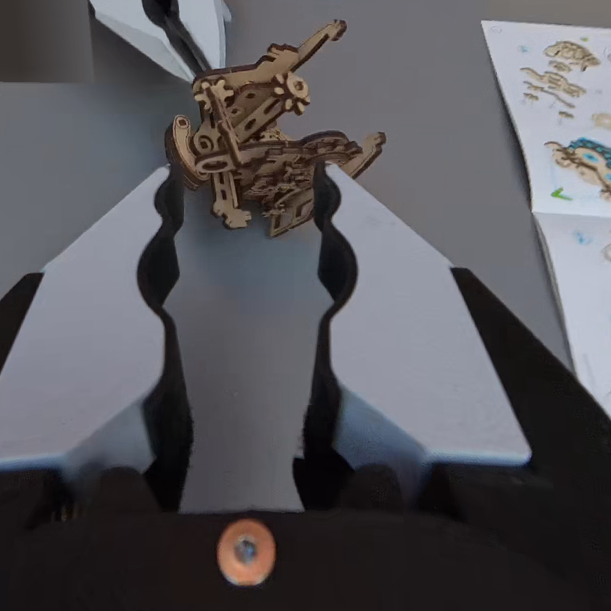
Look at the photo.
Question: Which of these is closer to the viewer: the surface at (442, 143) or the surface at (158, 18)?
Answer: surface at (158, 18)

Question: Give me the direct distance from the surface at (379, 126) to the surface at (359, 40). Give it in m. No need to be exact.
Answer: 0.07

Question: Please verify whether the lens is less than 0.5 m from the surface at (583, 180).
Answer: yes

